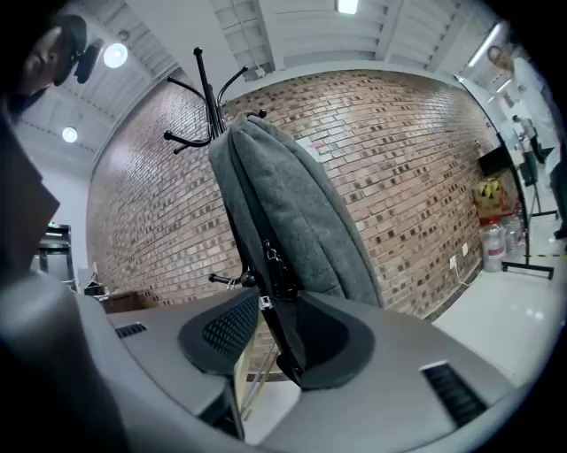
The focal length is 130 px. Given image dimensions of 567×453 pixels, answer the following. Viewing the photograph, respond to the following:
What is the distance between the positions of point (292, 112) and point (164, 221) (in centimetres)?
138.5

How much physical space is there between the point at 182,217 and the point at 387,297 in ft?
5.20

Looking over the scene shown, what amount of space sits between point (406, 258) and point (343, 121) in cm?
106.7

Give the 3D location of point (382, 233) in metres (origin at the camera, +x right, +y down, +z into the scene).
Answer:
(0.616, 0.052, 0.721)

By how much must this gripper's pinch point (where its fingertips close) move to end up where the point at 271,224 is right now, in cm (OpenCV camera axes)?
(-0.4, -5.3, 1.4)

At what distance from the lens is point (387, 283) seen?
695 mm

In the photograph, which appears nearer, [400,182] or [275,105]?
[400,182]

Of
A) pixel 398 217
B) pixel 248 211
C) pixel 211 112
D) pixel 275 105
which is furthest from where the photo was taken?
pixel 275 105

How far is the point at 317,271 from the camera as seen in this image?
0.11 m

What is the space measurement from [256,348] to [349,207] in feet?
3.72

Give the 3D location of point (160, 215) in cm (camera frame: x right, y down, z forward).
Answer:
(-109.0, -8.3, 94.7)

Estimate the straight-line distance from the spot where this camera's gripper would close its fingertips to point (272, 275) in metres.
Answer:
0.01

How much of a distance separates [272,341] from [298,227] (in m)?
0.99

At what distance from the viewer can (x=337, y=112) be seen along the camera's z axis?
2.662 ft

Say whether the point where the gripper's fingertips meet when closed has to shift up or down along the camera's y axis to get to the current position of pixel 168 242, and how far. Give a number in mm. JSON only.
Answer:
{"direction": "down", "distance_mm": 98}

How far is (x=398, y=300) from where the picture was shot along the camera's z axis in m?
0.68

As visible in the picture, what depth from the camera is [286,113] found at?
33.78 inches

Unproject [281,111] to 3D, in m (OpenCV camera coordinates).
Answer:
(-0.015, -0.896, 0.866)

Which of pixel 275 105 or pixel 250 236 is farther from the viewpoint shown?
pixel 275 105

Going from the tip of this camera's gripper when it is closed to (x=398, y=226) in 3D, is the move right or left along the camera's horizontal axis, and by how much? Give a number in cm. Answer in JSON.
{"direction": "right", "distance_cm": 75.2}

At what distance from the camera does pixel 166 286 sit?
890 mm

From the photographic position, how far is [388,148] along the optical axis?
75.0 centimetres

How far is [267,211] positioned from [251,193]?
21 millimetres

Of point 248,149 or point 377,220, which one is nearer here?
point 248,149

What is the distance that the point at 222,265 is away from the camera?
0.82 meters

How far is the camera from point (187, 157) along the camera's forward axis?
3.124 ft

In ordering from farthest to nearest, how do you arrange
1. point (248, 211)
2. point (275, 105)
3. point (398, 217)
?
1. point (275, 105)
2. point (398, 217)
3. point (248, 211)
